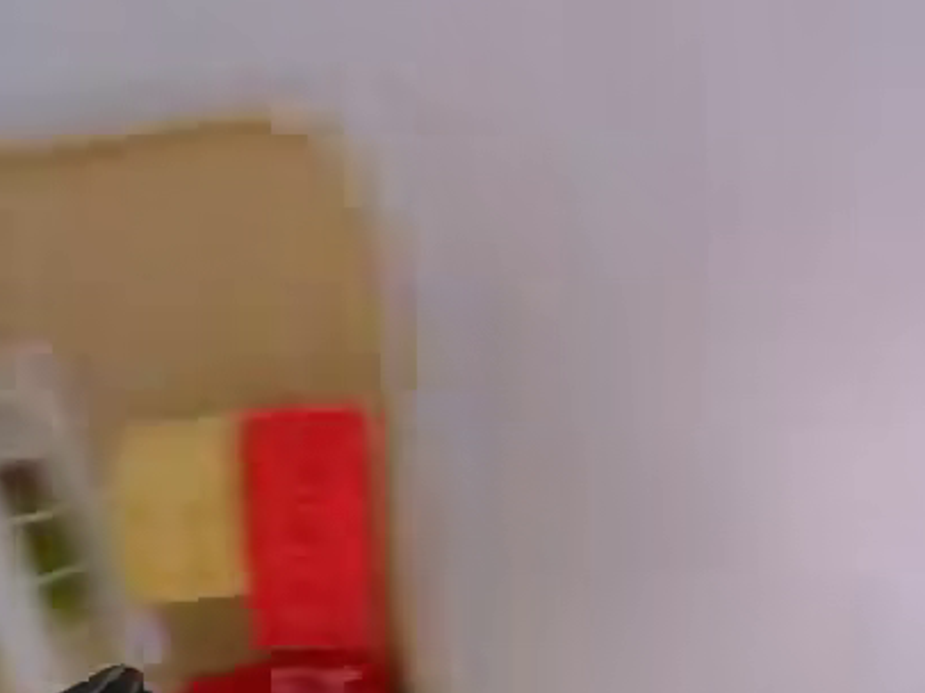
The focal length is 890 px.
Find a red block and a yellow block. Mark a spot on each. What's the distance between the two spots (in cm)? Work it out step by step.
Red block: pixel (310, 527), depth ≈ 23.3 cm
Yellow block: pixel (181, 509), depth ≈ 22.9 cm
Difference across the image ≈ 3.3 cm
Depth difference = 23.3 - 22.9 = 0.4 cm
Total distance = √(difference across the image² + depth difference²) = √(3.3² + 0.4²) = 3.3 cm
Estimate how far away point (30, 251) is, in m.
0.246
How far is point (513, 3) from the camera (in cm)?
24.2
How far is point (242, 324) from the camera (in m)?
0.245
